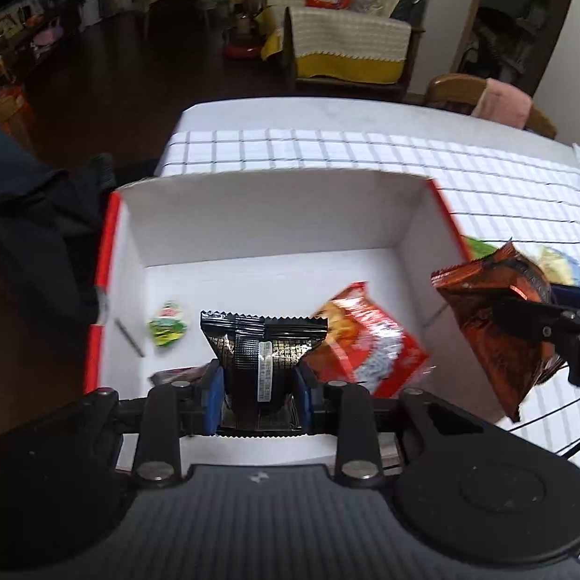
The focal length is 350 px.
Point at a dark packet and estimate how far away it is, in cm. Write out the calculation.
Pixel: (257, 351)
Endpoints: (257, 420), (264, 316)
Apparent span = √((264 - 257)² + (420 - 316)²) = 104 px
Actual span ≈ 4.3 cm
Distance from the camera = focal length · actual span / apparent span = 350 · 4.3 / 104 = 14.5 cm
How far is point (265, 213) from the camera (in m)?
0.308
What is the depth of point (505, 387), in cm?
15.2
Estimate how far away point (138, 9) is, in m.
3.152
